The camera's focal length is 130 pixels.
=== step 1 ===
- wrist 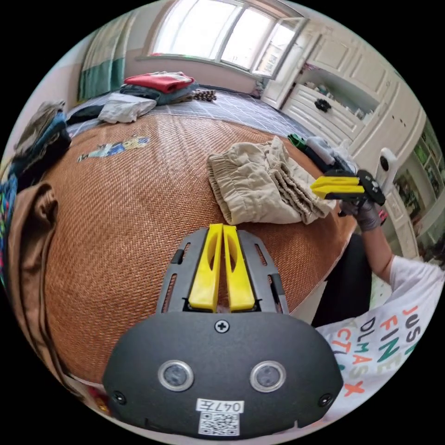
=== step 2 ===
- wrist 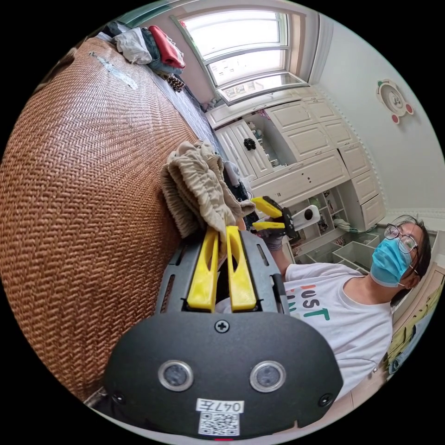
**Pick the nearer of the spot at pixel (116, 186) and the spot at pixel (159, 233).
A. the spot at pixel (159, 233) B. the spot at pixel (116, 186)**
B

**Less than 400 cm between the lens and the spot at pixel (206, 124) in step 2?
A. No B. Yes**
B

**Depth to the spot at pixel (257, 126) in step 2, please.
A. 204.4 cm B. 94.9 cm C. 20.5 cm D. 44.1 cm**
A

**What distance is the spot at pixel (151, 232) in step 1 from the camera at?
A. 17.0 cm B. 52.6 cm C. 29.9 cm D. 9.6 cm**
A

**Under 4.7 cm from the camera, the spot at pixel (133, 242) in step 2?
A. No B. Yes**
A

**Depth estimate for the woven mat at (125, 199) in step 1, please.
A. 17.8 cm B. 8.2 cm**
A

